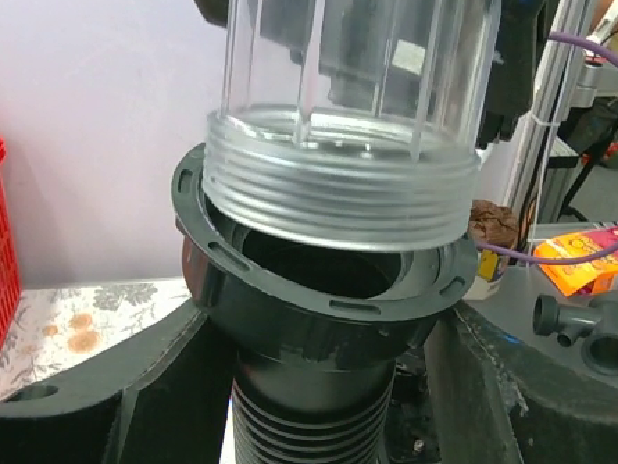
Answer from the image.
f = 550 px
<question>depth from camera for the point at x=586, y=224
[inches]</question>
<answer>about 38.1 in</answer>
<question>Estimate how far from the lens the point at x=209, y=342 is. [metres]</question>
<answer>about 0.114 m</answer>
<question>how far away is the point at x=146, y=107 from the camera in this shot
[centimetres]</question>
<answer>about 71.7 cm</answer>
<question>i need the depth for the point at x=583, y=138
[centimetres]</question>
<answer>about 167.7 cm</answer>
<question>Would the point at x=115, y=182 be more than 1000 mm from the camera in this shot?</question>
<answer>no</answer>
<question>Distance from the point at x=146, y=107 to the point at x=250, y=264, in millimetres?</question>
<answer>about 671 mm</answer>
